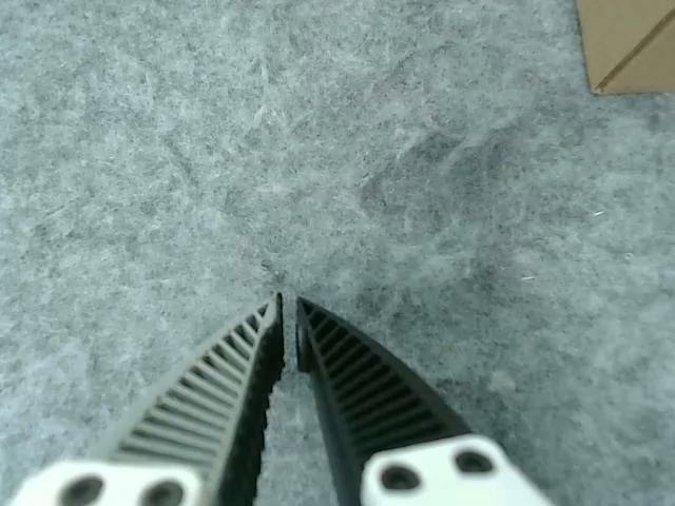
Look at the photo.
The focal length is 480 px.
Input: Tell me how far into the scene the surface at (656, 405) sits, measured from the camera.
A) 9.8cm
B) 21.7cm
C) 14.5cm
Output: C) 14.5cm
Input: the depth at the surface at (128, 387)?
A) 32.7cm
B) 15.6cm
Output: B) 15.6cm
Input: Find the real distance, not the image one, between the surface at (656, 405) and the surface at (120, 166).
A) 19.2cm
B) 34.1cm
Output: A) 19.2cm
